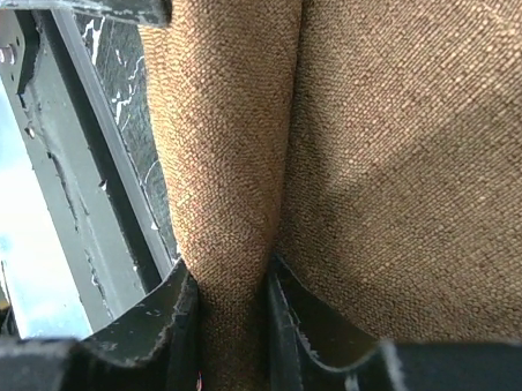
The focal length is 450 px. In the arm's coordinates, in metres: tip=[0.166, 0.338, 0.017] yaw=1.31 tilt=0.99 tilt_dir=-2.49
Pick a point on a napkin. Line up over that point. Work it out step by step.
Napkin: pixel (422, 126)
Spot straight below the gripper: (252, 252)
Gap right in the picture ≈ 0.056 m
Gap up in the picture ≈ 0.051 m
Picture right, in the arm's axes = (cos(yaw), sin(yaw)) = (cos(1.31), sin(1.31)) = (0.258, 0.966)
Picture up, in the arm's axes = (-sin(yaw), cos(yaw)) = (-0.966, 0.258)
Move = gap right × picture right + gap up × picture up = 0.056 × (0.258, 0.966) + 0.051 × (-0.966, 0.258) = (-0.035, 0.067) m
New position = tip + move = (0.166, 0.338) + (-0.035, 0.067) = (0.131, 0.405) m
Length of the move = √((-0.035)² + 0.067²) = 0.076 m
Lined up already (within 0.02 m)? 0.076 ≥ 0.02, so no
